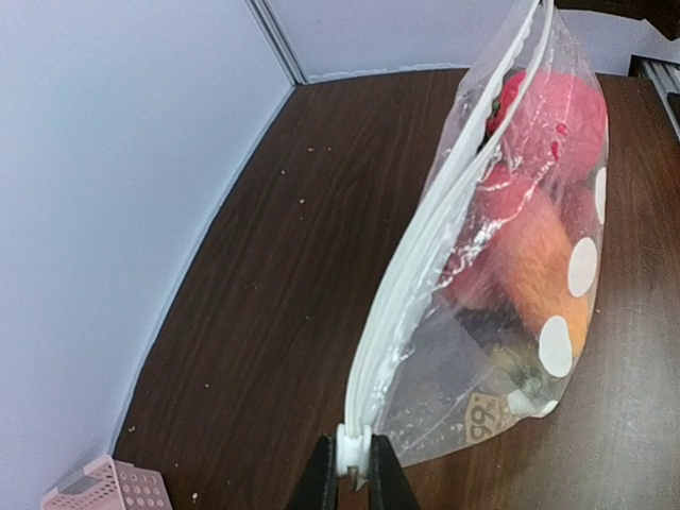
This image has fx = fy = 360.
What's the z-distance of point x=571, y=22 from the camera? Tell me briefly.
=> The depth of point x=571, y=22 is 421 mm.
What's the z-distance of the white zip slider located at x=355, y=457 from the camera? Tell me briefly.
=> The depth of the white zip slider located at x=355, y=457 is 84 mm.
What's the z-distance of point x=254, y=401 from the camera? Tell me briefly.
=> The depth of point x=254, y=401 is 368 mm.
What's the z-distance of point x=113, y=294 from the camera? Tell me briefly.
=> The depth of point x=113, y=294 is 431 mm.
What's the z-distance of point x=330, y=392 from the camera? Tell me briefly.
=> The depth of point x=330, y=392 is 345 mm.
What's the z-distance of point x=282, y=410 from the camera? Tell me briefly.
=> The depth of point x=282, y=410 is 352 mm.
